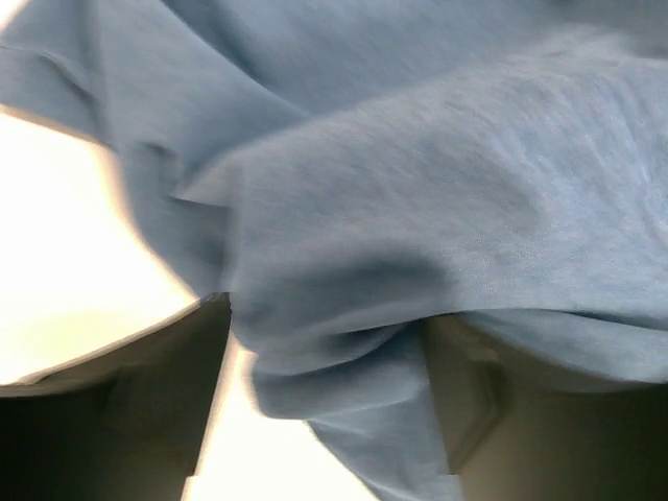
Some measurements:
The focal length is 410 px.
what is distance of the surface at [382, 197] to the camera That's 5.3 inches.
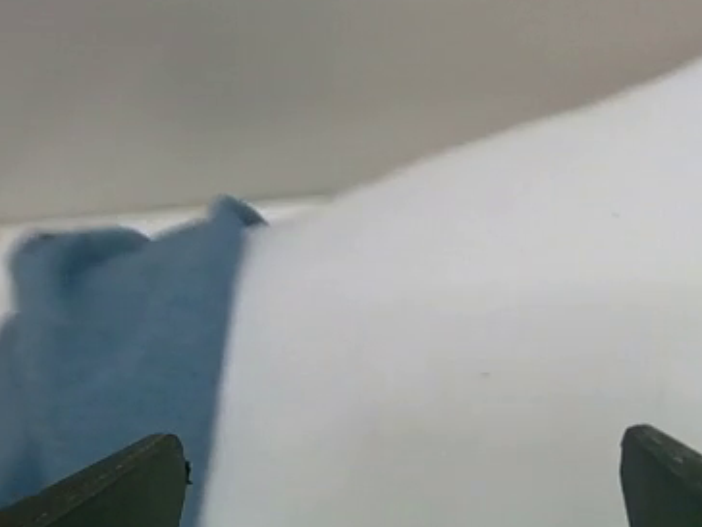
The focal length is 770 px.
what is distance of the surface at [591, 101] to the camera That's 19.4 inches.
